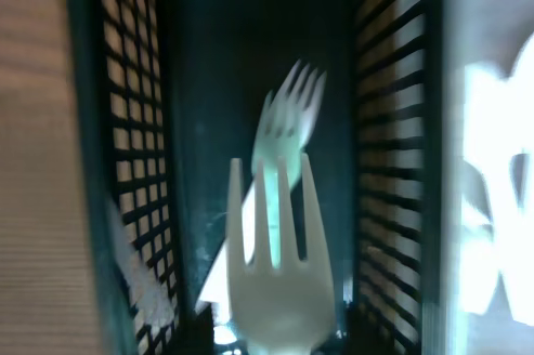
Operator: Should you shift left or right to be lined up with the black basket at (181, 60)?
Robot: left
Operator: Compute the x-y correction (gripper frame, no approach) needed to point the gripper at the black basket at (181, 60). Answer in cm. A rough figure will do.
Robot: 5 centimetres left and 5 centimetres up
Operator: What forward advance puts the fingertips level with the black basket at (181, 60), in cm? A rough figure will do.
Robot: about 13 centimetres
